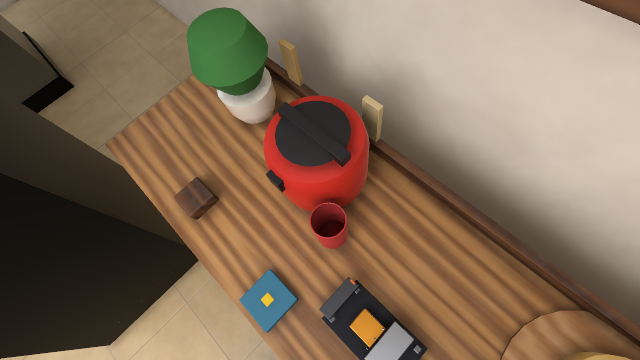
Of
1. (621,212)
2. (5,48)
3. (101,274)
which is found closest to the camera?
(621,212)

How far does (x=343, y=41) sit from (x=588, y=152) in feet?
2.771

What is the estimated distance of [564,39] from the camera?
0.630 metres

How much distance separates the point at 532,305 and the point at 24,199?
1408 mm

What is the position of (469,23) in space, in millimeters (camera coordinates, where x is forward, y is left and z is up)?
(756, -363, 379)

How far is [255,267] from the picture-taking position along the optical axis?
3.044ft

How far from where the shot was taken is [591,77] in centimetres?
64.5

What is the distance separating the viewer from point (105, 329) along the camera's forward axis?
1578 mm

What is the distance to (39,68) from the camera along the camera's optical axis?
2.311 m

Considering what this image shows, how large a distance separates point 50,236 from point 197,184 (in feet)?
1.671

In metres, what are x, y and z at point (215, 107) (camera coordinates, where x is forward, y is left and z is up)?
(1.186, 0.397, 0.276)

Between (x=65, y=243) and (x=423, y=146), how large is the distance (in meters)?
1.379

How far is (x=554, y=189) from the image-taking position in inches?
37.18

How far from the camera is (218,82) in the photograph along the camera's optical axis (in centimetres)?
87.2

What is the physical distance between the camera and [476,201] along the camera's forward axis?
51.85 inches

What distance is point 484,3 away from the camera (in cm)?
69.5

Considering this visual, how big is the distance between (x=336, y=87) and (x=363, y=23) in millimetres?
475

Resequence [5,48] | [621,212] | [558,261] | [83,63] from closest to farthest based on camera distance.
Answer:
[621,212], [558,261], [5,48], [83,63]

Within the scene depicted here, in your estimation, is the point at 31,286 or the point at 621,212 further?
the point at 31,286

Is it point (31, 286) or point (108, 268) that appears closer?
point (31, 286)

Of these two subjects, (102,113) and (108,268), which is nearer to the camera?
(108,268)

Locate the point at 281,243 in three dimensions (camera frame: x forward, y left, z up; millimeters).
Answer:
(947, 117, -193)

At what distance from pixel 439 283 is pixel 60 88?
3.053 meters
